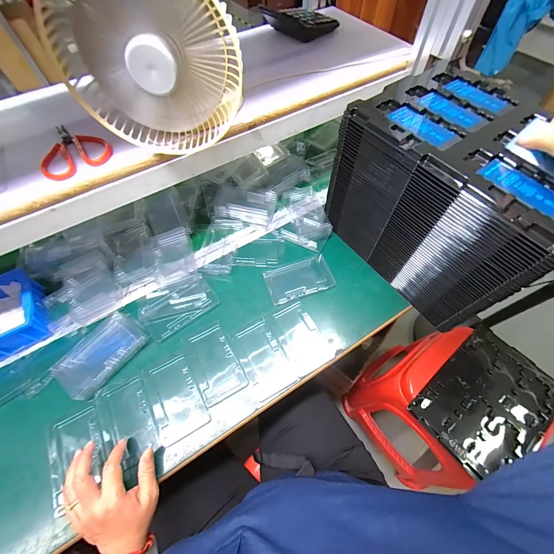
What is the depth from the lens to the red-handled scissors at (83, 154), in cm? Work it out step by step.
Opposite edges: (41, 172), (112, 147)
Physical size parallel to the image plane ≈ 11.2 cm
Size in pixels = √((112 − 41)² + (172 − 147)²) = 75 px
Focal length ≈ 270 px
Distance from the camera = focal length × physical size ÷ size in pixels = 270 × 11.2 ÷ 75 = 40.3 cm
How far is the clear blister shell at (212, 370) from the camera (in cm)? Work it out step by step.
Opposite edges: (197, 332), (230, 396)
Physical size parallel to the image plane ≈ 12.4 cm
Size in pixels = √((230 − 197)² + (396 − 332)²) = 72 px
Distance from the camera = focal length × physical size ÷ size in pixels = 270 × 12.4 ÷ 72 = 46.5 cm
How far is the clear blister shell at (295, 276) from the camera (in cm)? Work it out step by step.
Opposite edges: (268, 290), (329, 269)
Physical size parallel to the image plane ≈ 13.1 cm
Size in pixels = √((329 − 268)² + (290 − 269)²) = 65 px
Distance from the camera = focal length × physical size ÷ size in pixels = 270 × 13.1 ÷ 65 = 54.4 cm
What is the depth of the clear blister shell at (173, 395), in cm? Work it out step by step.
Opposite edges: (158, 365), (188, 436)
Physical size parallel to the image plane ≈ 12.4 cm
Size in pixels = √((188 − 158)² + (436 − 365)²) = 77 px
Distance from the camera = focal length × physical size ÷ size in pixels = 270 × 12.4 ÷ 77 = 43.5 cm
